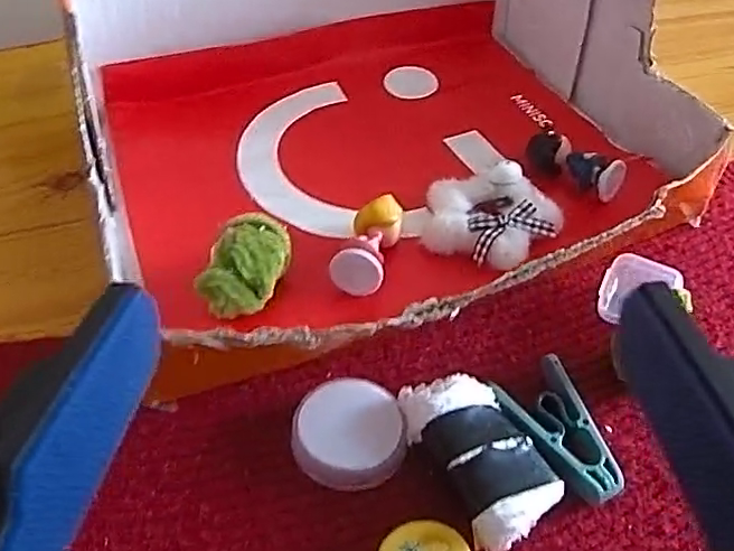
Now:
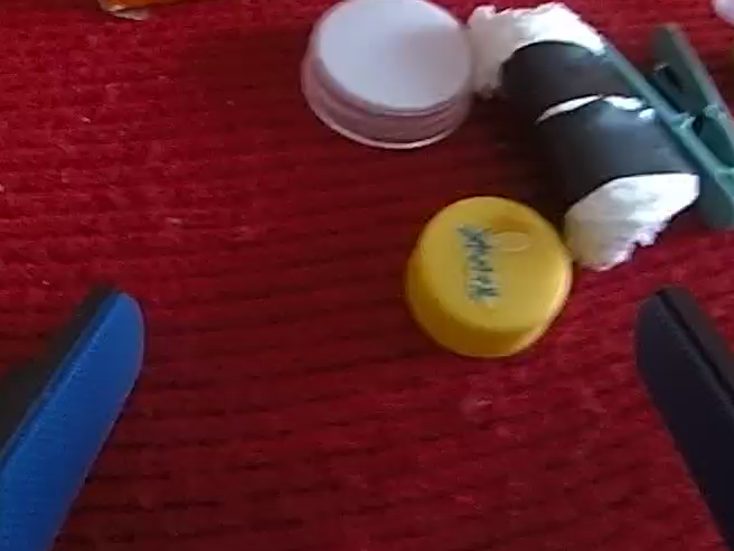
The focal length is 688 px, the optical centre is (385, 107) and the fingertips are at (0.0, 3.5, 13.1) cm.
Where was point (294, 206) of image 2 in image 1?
[298, 536]
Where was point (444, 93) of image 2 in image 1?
[386, 452]
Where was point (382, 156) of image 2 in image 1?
[350, 496]
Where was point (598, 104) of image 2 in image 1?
[486, 451]
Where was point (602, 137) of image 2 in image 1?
[490, 473]
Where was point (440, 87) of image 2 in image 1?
[383, 448]
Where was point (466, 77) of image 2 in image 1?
[400, 436]
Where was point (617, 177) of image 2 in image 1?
[500, 498]
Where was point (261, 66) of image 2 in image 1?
[265, 440]
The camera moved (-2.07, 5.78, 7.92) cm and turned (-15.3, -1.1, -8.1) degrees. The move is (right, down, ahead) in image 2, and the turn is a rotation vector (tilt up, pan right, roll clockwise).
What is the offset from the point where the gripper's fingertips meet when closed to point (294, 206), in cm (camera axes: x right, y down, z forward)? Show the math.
Match in image 1: (298, 536)
Lens distortion: too large to triangulate
Depth ≈ 13.8 cm
Right of the camera = (x - centre x) × depth / focal length = (294 - 385) × 13.8 / 688 = -1.8 cm
Down from the camera = (y - centre y) × depth / focal length = (206 - 107) × 13.8 / 688 = 2.0 cm
From the fingertips = (right, down, depth) - fingertips = (-1.8, 2.0, 13.8) - (0.0, 3.5, 13.1) = (-1.8, -1.5, 0.7) cm
If I closed now, would that point be between the fingertips? maybe
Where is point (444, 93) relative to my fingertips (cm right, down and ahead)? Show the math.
Match in image 1: (386, 452)
Lens distortion: too large to triangulate
Depth ≈ 14.9 cm
Right of the camera = (x - centre x) × depth / focal length = (444 - 385) × 14.9 / 688 = 1.3 cm
Down from the camera = (y - centre y) × depth / focal length = (93 - 107) × 14.9 / 688 = -0.3 cm
From the fingertips = (right, down, depth) - fingertips = (1.3, -0.3, 14.9) - (0.0, 3.5, 13.1) = (1.3, -3.8, 1.8) cm
If I closed now, would that point be between the fingertips? no
